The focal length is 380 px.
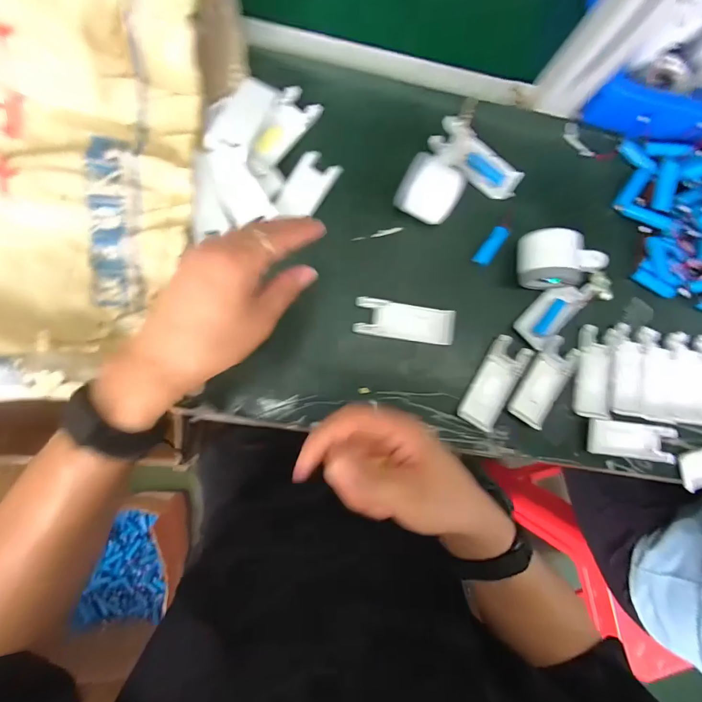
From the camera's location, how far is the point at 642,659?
0.763 m

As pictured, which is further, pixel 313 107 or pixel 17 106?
pixel 313 107

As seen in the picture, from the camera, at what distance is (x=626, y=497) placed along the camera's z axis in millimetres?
625

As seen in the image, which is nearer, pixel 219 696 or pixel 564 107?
pixel 219 696

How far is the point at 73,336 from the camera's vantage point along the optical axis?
14.05 inches

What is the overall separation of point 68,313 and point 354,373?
0.940 ft

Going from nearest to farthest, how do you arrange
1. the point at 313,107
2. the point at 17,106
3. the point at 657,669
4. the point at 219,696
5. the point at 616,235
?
the point at 219,696
the point at 17,106
the point at 313,107
the point at 616,235
the point at 657,669

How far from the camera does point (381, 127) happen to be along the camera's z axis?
41.3cm

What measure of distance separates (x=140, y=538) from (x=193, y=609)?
0.938 meters

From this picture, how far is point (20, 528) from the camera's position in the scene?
0.789 feet

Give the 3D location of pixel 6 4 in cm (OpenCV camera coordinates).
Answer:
(-26.5, -26.6, 29.1)

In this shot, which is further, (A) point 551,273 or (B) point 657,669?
(B) point 657,669

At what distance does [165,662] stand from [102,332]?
27.3cm

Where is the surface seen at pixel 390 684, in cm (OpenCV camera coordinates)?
(2.6, 21.6, 24.6)

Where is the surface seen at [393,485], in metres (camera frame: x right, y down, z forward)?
(0.026, 0.082, 0.230)

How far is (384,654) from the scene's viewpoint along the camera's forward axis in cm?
26.9

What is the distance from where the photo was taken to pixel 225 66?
414 millimetres

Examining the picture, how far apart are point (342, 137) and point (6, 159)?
0.314 meters

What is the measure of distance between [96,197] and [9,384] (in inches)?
7.13

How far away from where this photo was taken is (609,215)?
0.472 m

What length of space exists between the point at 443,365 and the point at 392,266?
0.415 ft

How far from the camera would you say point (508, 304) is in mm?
435

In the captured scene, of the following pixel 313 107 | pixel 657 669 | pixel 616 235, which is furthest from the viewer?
pixel 657 669
